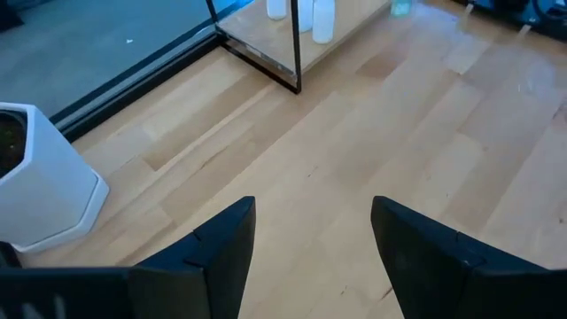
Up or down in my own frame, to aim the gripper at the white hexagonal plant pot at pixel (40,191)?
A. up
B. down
B
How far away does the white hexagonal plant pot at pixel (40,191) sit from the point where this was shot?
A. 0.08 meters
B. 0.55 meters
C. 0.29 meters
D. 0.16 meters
C
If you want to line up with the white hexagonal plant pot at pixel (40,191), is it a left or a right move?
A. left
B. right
A
